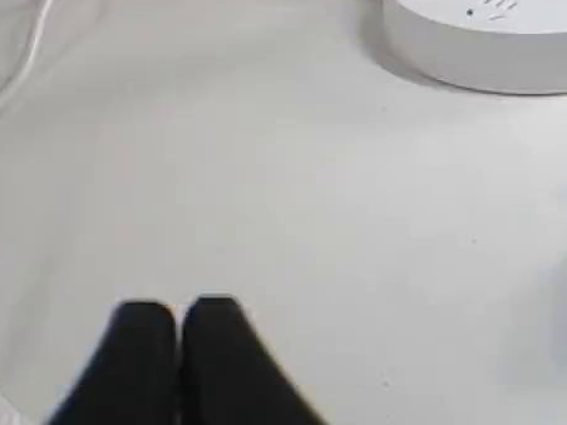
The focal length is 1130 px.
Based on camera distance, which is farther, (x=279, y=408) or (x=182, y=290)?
(x=182, y=290)

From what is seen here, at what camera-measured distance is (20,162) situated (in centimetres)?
52.4

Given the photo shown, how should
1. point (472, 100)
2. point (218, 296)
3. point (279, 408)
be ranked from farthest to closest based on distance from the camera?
point (472, 100)
point (218, 296)
point (279, 408)

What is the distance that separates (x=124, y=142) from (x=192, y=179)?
5.1cm

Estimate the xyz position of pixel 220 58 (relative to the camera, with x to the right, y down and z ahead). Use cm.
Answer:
(-3.3, -8.2, 59.6)

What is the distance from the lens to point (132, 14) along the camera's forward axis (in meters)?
0.652

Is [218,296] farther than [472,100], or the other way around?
[472,100]

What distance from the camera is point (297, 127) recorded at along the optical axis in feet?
1.740

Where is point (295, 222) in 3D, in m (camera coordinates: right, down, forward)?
(0.005, 0.004, 0.468)

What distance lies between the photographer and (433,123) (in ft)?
1.715

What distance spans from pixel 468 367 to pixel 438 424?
0.028m

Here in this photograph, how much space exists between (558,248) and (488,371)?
73mm

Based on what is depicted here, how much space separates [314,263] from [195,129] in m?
0.120

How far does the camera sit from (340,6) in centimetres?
63.6

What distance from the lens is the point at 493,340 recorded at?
40.5 cm

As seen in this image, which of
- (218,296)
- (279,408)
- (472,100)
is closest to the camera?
(279,408)

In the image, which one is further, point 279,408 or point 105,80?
point 105,80

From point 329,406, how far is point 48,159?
8.19 inches

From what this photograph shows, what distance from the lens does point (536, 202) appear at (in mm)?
468

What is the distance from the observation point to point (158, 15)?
2.128 ft

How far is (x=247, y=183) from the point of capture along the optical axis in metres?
0.493

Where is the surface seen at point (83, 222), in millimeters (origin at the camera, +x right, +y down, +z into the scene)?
(-85, 5, 479)

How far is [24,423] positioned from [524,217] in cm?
20.9
